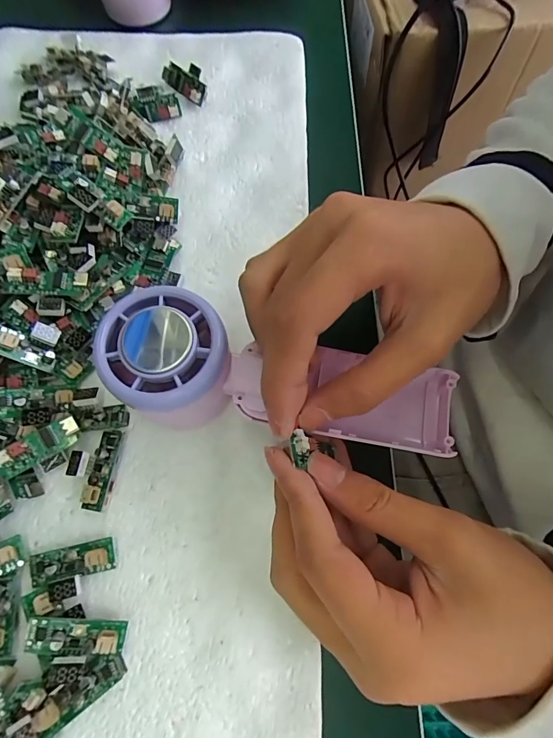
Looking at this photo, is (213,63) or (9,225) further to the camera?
(213,63)

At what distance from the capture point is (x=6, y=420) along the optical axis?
206 millimetres

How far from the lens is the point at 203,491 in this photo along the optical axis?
8.25 inches

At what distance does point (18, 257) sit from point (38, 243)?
18mm

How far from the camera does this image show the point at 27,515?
204 mm

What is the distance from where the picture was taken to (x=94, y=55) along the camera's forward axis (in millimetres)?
304

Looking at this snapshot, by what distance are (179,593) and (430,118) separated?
0.487 m

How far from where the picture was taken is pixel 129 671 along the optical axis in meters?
0.182

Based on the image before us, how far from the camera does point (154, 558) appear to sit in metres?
0.199

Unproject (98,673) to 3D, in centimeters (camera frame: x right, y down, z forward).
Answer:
(-7.6, 13.0, 17.8)

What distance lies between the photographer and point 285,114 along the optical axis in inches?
11.64

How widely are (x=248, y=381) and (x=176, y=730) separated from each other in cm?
15.2

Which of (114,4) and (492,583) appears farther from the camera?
(114,4)

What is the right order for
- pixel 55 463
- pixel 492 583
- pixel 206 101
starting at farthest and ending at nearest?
pixel 206 101 > pixel 55 463 > pixel 492 583

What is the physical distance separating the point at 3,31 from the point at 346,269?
14.32 inches

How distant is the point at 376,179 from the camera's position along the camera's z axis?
0.503 metres

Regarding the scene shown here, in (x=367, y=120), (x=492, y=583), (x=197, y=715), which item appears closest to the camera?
(x=492, y=583)

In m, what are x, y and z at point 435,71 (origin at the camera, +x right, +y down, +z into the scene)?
(0.149, -0.278, 0.384)

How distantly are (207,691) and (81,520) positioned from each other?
3.82 inches

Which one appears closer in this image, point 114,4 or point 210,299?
point 210,299

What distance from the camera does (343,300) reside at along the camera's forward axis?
0.494 feet

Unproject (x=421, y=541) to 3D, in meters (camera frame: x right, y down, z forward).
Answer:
(0.057, 0.067, 0.161)

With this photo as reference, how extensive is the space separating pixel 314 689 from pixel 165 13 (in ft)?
1.559
